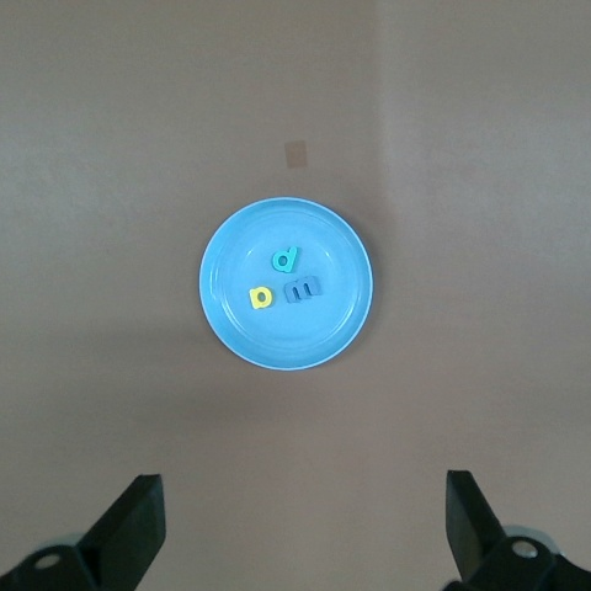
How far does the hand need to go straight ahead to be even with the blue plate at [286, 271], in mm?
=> 400mm
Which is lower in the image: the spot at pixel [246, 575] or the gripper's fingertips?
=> the spot at pixel [246, 575]
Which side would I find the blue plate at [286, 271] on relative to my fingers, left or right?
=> left
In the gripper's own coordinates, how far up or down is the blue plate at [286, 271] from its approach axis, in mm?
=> 62mm up
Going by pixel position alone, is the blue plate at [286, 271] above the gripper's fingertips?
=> yes
